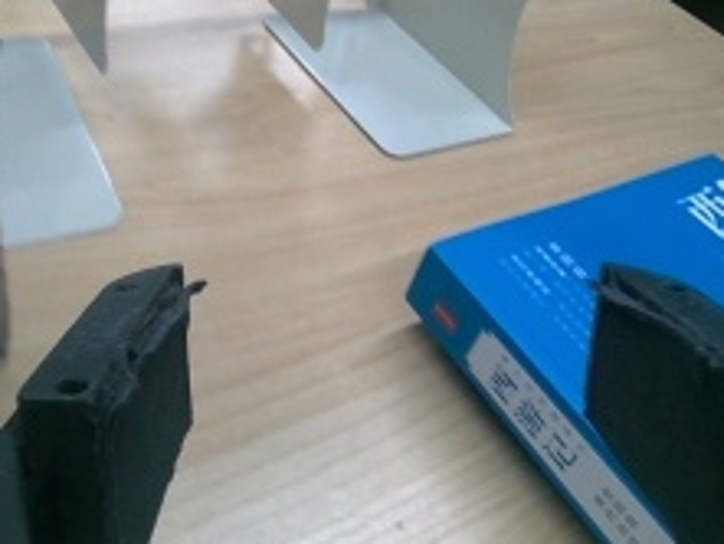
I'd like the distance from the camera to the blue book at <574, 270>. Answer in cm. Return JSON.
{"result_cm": 25.5}
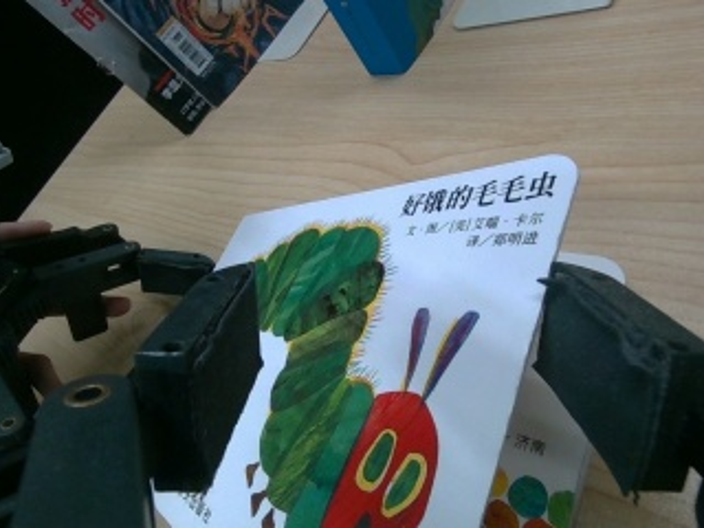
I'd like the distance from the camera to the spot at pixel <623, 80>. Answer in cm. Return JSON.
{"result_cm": 19.0}
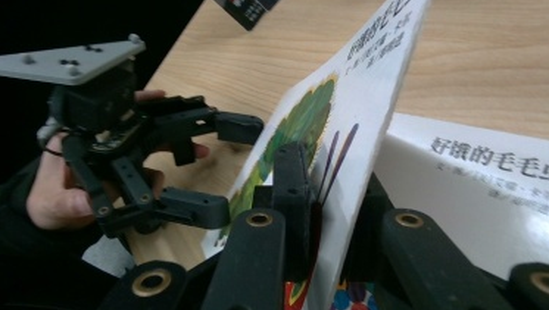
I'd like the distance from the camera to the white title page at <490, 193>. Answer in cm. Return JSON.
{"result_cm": 13.7}
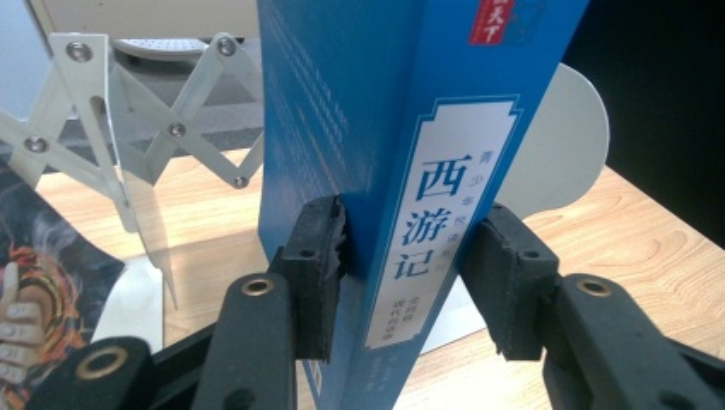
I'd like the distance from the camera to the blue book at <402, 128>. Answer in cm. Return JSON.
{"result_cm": 6.3}
